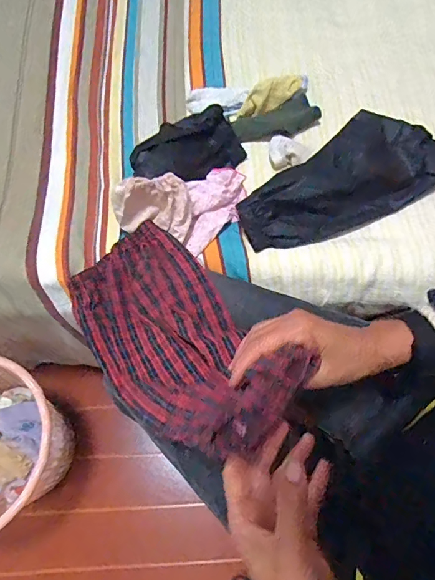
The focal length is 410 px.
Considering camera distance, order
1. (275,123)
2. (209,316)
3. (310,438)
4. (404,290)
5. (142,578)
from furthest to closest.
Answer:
(142,578)
(275,123)
(404,290)
(209,316)
(310,438)

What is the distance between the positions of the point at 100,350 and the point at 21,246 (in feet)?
0.674

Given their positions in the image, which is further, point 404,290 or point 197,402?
point 404,290

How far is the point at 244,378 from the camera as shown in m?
0.334

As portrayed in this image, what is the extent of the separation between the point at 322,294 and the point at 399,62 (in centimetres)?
43.3

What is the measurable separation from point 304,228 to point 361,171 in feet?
0.375

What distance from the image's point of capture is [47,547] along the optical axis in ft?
2.630

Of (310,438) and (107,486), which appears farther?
(107,486)

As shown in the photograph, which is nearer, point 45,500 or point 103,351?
point 103,351

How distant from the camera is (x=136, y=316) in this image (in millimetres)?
493

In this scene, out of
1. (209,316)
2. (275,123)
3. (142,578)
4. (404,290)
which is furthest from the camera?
(142,578)

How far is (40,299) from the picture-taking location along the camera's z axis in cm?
57.3

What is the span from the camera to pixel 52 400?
0.865m

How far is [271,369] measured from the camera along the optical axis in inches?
12.66

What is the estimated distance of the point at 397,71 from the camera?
2.223 ft

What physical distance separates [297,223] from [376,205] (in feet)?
0.393

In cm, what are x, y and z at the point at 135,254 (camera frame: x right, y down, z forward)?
(-10.5, -4.6, 52.8)

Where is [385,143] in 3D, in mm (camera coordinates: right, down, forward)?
(238, -208, 582)

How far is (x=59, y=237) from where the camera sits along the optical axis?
58.4 cm

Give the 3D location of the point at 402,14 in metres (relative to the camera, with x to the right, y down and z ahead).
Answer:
(0.330, -0.490, 0.733)

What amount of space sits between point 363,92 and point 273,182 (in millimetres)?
265

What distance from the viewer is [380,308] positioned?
23.63 inches

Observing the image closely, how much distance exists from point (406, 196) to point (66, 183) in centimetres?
50.1
